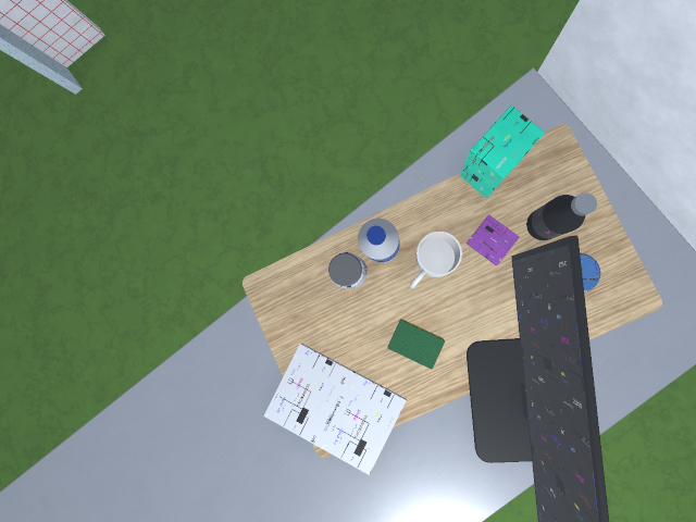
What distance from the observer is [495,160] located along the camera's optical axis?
78.7 centimetres

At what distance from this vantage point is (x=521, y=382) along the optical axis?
3.041ft

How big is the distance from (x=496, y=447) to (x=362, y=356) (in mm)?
291

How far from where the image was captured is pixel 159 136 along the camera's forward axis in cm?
185.6

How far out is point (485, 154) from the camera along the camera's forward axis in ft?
2.59

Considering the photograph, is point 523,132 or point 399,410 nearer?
point 523,132

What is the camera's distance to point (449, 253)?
96.1 cm

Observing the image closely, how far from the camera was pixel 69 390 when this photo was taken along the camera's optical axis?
6.035 ft

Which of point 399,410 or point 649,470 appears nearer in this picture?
point 399,410

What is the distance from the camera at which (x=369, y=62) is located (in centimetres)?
178.0

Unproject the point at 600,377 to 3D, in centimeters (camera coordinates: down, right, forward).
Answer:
(21.1, 45.6, 92.1)

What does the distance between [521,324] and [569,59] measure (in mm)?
514

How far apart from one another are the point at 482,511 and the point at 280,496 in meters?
0.38

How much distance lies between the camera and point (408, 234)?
977mm

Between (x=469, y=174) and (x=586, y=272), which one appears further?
(x=469, y=174)

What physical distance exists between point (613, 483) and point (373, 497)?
41.51 inches

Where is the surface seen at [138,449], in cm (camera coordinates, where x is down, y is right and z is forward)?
(37.5, -41.6, 101.5)
